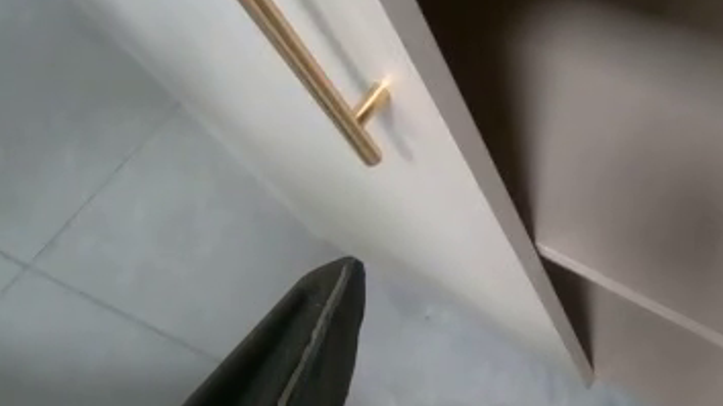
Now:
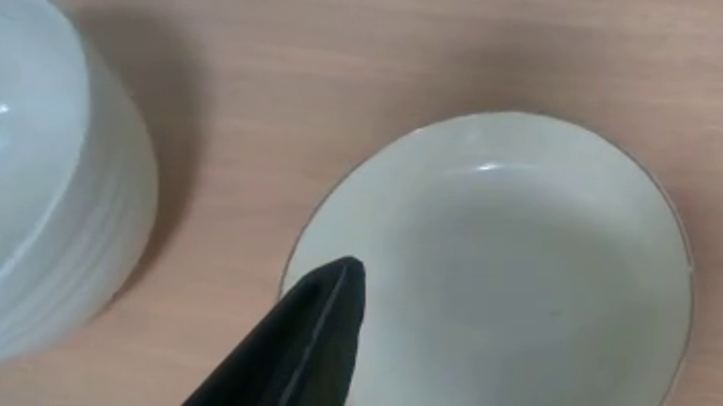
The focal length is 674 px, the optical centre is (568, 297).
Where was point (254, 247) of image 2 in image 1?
out of view
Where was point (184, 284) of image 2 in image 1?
out of view
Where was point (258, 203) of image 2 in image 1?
out of view
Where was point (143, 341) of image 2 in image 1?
out of view
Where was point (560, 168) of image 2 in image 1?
out of view
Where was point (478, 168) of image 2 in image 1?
out of view
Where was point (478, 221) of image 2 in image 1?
out of view
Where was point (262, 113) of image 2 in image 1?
out of view
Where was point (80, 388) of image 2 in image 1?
out of view
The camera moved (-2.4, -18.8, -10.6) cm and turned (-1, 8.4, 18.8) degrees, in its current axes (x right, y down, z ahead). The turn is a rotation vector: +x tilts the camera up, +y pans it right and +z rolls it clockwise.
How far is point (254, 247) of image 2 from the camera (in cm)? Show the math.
Same point in image 1: out of view, so can't triangulate
Depth by eye ≈ 29.8 cm
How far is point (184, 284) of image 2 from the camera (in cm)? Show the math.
Same point in image 1: out of view, so can't triangulate
Depth by eye ≈ 29.4 cm
